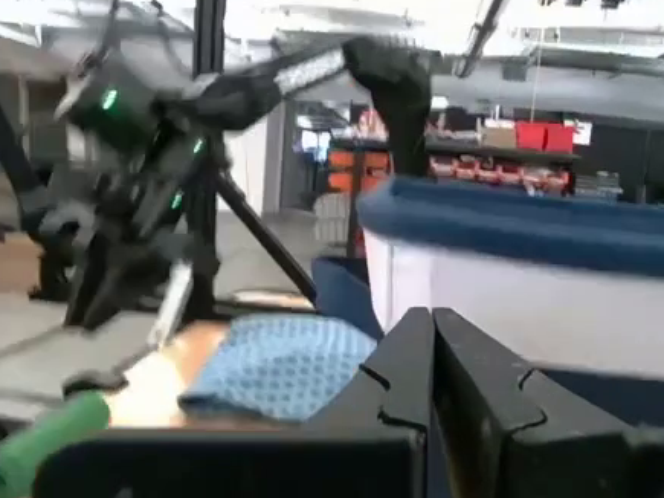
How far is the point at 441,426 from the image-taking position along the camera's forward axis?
89 millimetres

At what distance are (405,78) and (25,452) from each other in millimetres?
559

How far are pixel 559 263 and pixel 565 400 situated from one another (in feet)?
0.230

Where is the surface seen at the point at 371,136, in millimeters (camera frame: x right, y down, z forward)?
(213, -585, 2559)

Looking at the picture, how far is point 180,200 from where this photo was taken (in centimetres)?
48.1

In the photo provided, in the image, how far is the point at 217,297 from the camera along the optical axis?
0.852 metres

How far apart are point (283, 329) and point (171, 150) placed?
0.252m

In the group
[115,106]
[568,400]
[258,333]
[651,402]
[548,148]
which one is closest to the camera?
[568,400]

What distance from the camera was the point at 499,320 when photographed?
5.12 inches

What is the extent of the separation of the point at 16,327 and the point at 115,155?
2.892 metres

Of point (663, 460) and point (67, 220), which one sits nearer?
point (663, 460)

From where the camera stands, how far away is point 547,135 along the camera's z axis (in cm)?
203.6

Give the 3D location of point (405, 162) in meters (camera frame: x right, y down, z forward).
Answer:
(0.107, -0.124, 0.702)

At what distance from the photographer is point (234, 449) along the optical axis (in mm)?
35

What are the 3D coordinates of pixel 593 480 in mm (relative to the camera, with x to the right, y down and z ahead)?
(21, 18, 37)

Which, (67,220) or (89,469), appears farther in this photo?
(67,220)

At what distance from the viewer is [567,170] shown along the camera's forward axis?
2.041 meters

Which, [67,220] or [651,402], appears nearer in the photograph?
[651,402]

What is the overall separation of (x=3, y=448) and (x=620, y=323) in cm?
43.4

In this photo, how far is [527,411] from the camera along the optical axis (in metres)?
0.059

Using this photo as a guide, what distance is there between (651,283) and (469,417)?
0.258ft

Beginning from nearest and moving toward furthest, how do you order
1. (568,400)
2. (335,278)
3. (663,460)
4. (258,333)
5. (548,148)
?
(663,460) < (568,400) < (335,278) < (258,333) < (548,148)

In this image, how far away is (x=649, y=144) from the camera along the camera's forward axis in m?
3.403
